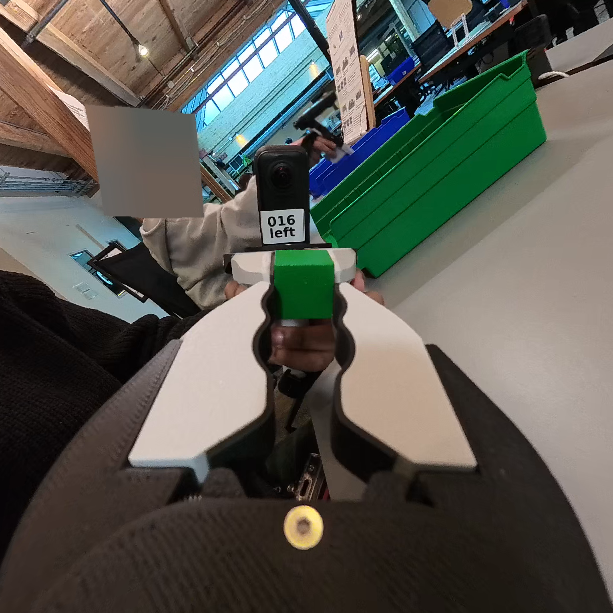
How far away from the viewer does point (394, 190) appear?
0.389 meters

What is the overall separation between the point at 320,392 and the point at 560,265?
0.756 ft

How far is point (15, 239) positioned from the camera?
3.562 meters

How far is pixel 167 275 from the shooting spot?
4.212 ft

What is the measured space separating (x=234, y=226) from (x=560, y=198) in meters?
0.814

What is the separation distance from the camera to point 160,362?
87 millimetres

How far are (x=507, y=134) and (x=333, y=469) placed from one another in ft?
1.359

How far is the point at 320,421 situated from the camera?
29.8cm

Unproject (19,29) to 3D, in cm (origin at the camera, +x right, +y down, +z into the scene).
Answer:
(-251.2, -242.4, 278.3)

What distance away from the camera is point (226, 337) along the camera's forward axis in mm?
96

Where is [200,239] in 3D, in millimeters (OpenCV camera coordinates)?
(-339, -214, 1020)

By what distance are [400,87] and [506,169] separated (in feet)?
14.294

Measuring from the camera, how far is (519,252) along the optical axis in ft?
0.931

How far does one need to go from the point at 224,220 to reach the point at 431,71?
7.950 feet

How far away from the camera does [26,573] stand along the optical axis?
4.8 cm

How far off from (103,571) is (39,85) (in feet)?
7.351

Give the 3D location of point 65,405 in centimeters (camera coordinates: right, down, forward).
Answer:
(-19.7, 8.1, 26.3)

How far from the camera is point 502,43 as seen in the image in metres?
2.018
